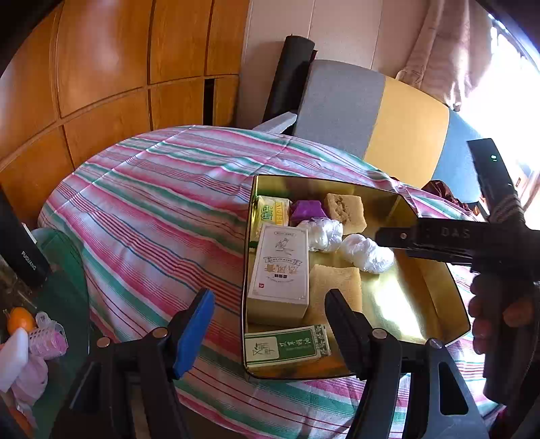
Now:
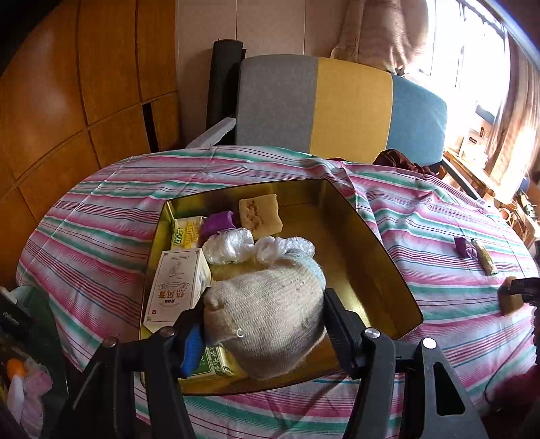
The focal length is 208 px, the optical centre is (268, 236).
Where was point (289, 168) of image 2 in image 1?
[358, 175]
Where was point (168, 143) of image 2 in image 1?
[222, 121]
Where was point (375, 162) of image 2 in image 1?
[424, 189]
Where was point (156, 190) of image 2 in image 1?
[228, 163]
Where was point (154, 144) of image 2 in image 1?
[209, 119]
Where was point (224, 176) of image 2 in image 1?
[300, 167]
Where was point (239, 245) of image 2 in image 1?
[332, 236]
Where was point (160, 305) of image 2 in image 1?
[269, 279]
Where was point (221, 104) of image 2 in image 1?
[284, 97]
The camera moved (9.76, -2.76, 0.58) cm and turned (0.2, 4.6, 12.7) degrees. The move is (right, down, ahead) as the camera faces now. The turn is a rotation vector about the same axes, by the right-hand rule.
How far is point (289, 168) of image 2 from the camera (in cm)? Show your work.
Match in image 1: (358, 175)
Lens distortion: too large to triangulate
Estimated depth ≈ 46.9 cm
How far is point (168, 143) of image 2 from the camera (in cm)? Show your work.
Match in image 1: (222, 121)
Lens distortion: too large to triangulate
Estimated depth ≈ 107.0 cm
